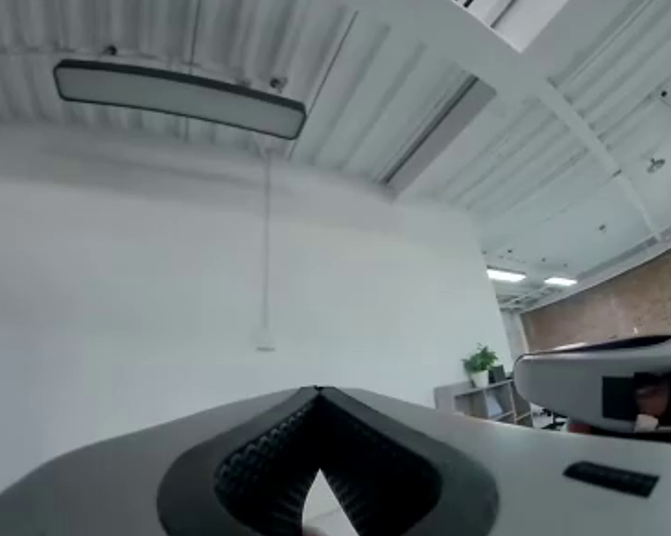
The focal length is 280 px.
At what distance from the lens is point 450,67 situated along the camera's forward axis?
51.71 inches

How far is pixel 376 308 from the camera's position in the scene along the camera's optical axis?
1702 millimetres

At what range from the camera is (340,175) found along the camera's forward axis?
2.07 m

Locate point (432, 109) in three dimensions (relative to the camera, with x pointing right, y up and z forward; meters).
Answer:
(0.637, 1.014, 1.589)

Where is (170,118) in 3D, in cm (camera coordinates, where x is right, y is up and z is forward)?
(-104.3, 94.1, 144.5)

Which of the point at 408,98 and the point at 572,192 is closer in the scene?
the point at 408,98

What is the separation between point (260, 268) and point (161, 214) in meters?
0.63

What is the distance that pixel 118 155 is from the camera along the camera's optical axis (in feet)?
4.40

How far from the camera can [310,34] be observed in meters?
1.11

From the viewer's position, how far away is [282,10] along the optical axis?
98.3 centimetres

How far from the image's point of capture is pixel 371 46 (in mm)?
1197

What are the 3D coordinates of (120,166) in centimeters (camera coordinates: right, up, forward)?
(-127.7, 59.1, 132.3)

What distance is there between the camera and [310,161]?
1965 mm

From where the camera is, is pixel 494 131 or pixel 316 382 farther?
pixel 494 131

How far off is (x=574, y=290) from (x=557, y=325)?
3.153 ft

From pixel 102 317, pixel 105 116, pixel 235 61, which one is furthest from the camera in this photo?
pixel 105 116

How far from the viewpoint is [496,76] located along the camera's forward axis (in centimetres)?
115.6

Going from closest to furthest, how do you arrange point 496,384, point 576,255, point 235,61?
point 235,61 < point 496,384 < point 576,255

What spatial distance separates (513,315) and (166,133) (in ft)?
24.83

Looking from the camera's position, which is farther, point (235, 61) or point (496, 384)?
point (496, 384)

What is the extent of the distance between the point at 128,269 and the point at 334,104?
4.861 ft

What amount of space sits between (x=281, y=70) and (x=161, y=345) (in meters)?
1.52

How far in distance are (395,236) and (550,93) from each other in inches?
55.54
